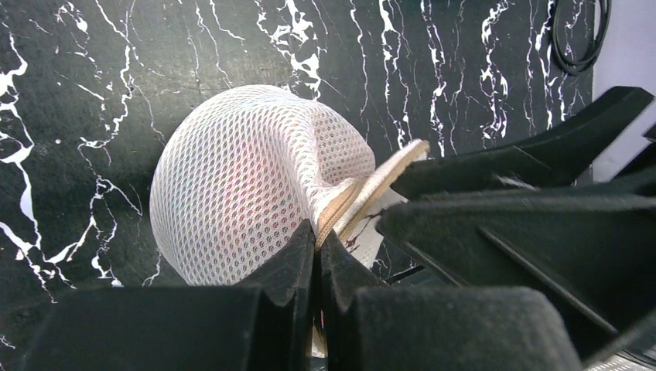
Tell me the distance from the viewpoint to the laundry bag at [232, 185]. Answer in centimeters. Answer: The estimated depth of the laundry bag at [232, 185] from the camera is 16.7 centimeters.
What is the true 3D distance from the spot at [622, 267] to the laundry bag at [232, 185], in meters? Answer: The estimated distance from the laundry bag at [232, 185] to the spot at [622, 267] is 0.156 meters.
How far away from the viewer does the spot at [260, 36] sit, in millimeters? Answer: Looking through the camera, the spot at [260, 36] is about 282 millimeters away.
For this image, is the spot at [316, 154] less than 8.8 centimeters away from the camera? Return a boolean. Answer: false
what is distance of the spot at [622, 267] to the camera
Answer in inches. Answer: Relative to the camera, the spot at [622, 267] sits at a depth of 4.2 inches.
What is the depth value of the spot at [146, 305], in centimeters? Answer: Seen from the camera, the spot at [146, 305] lies at a depth of 3.2 centimeters.
